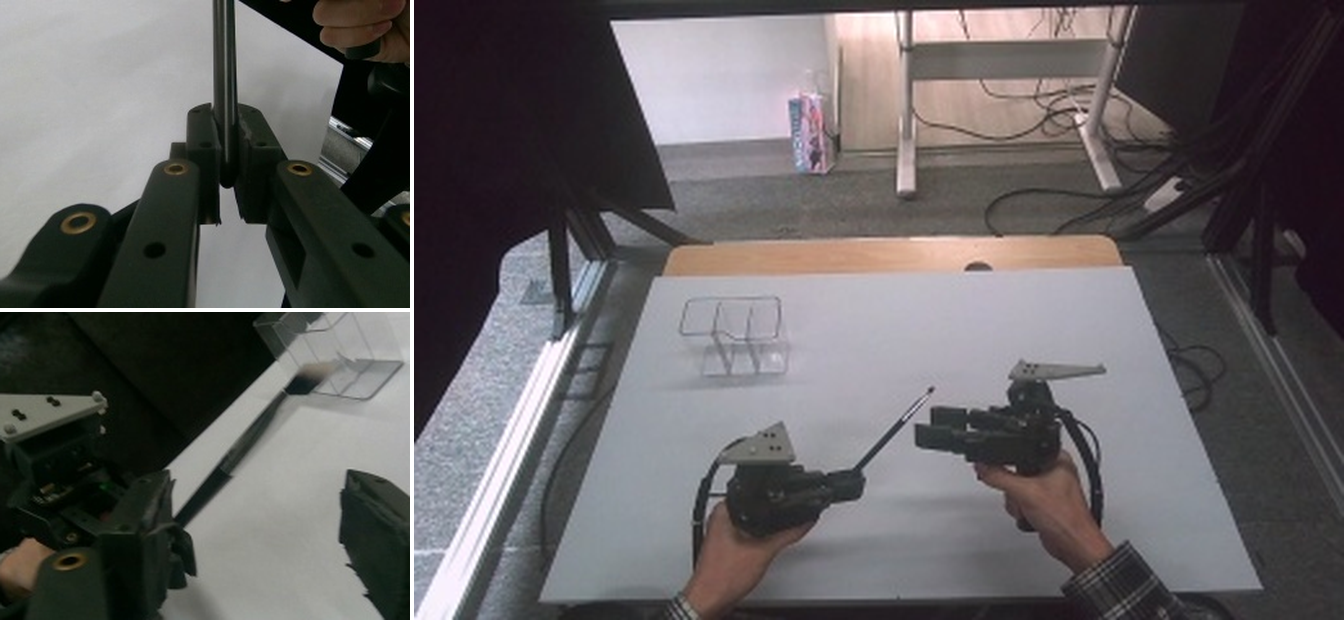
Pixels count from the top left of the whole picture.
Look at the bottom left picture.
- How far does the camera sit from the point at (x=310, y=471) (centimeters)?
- 33.4 cm or so.
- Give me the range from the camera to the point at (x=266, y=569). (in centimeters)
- 28.9 cm from the camera.
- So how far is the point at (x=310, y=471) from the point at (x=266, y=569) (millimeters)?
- Close to 105 mm.
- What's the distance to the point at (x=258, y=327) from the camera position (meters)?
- Its depth is about 0.396 m.
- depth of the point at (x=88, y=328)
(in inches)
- Estimated at 34.1 in.
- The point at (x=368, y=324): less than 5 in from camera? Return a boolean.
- false
